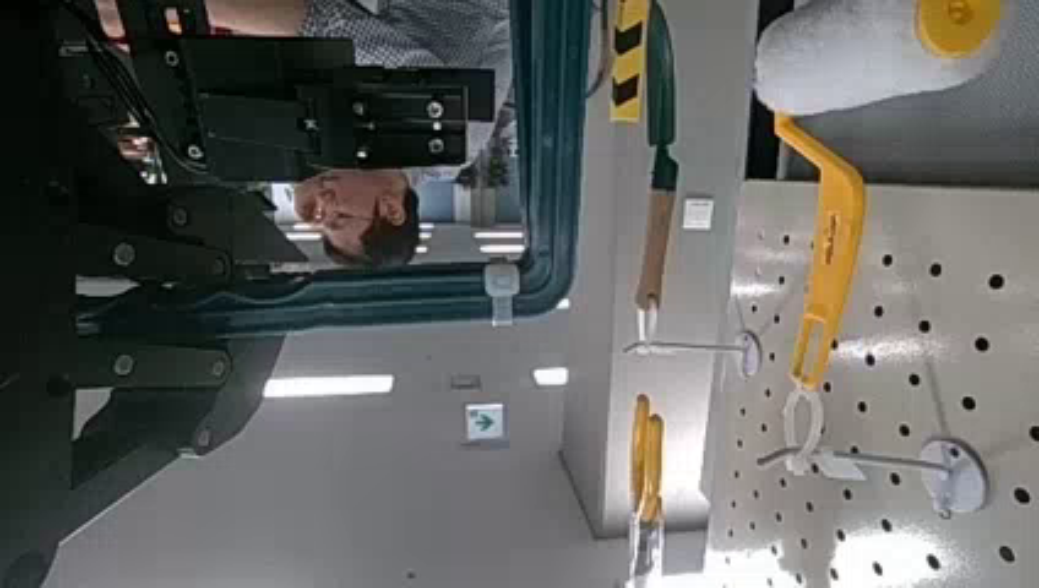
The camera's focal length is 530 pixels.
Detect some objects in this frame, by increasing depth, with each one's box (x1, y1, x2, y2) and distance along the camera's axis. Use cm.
yellow handled tool: [774, 113, 865, 390]; 20.9 cm
metal pegboard hook: [757, 439, 990, 519]; 25.0 cm
white pegboard: [706, 181, 1039, 588]; 25.8 cm
yellow handled tool: [630, 394, 664, 522]; 40.4 cm
green exit sign: [466, 402, 507, 443]; 319.9 cm
ceiling light: [265, 375, 395, 397]; 358.2 cm

